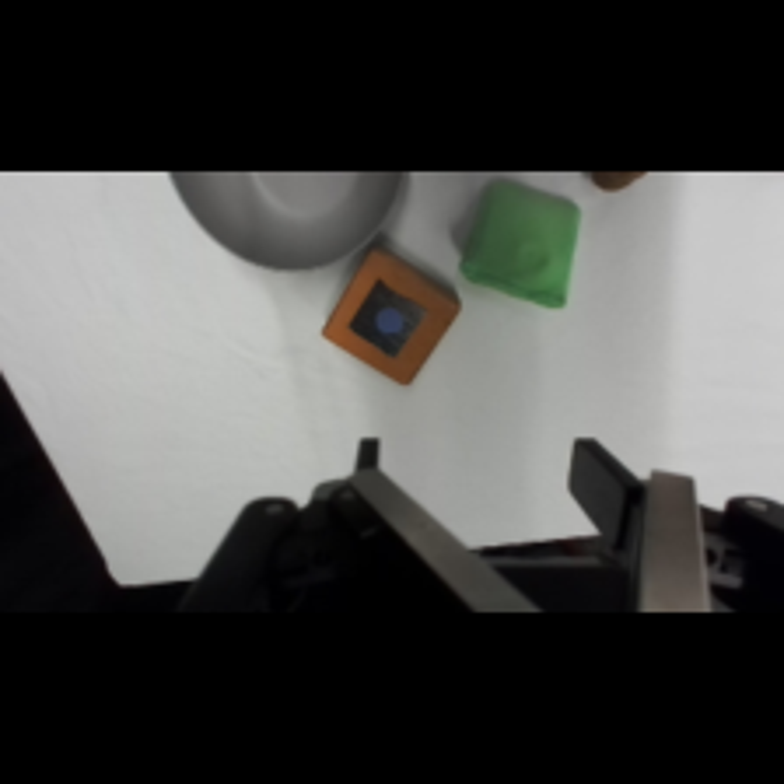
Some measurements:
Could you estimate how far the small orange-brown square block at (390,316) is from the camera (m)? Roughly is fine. Around 0.36 m.
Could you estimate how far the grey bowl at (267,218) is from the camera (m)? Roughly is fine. Around 0.36 m.
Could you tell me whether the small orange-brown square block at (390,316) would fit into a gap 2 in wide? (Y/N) N.
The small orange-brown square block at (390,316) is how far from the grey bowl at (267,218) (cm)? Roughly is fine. Around 14 cm.
